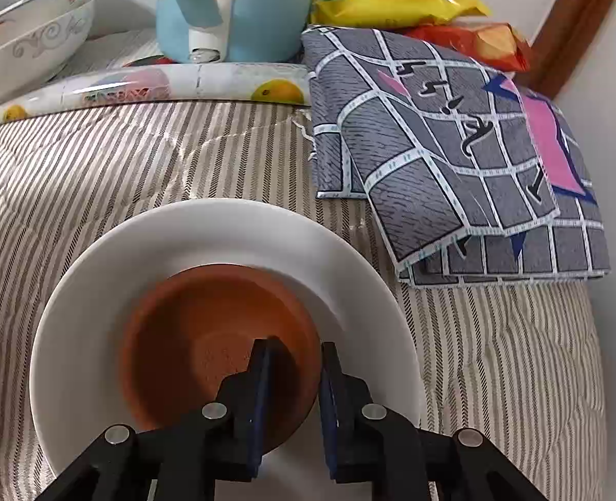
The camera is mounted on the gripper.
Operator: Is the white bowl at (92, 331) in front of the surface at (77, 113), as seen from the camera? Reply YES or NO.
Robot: YES
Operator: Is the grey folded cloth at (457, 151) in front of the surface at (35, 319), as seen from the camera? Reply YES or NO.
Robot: NO
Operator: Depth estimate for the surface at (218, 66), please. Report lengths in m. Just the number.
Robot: 0.200
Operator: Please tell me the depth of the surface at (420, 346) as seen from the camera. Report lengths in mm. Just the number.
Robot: 155
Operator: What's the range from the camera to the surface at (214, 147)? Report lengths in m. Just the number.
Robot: 0.197
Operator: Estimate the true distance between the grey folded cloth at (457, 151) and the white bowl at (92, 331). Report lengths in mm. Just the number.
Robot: 213
